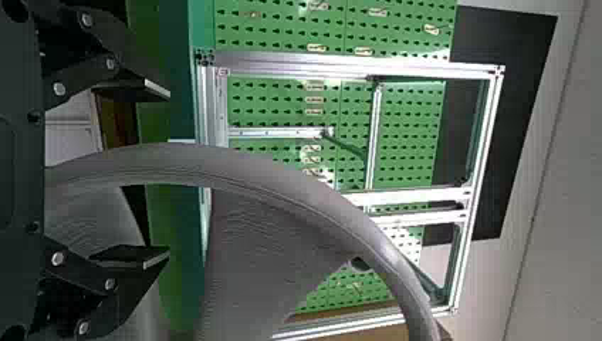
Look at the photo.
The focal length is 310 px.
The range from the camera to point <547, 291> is 1.81 metres.
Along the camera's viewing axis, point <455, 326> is 1.92 metres out.
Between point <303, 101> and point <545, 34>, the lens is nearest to point <303, 101>.
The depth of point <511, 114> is 1.54 metres.
